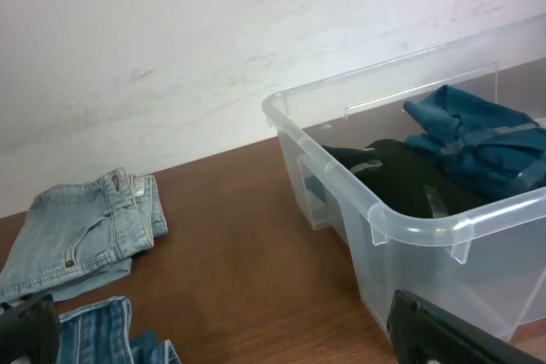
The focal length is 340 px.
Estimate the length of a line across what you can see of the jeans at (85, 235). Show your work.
Real size ≈ 19.6 cm
Edge pixels: (8, 257), (163, 214)
Apparent size = √((163 - 8)² + (257 - 214)²) = 161 px
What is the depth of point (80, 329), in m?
0.26
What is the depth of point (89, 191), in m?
0.54
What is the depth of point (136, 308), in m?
0.35
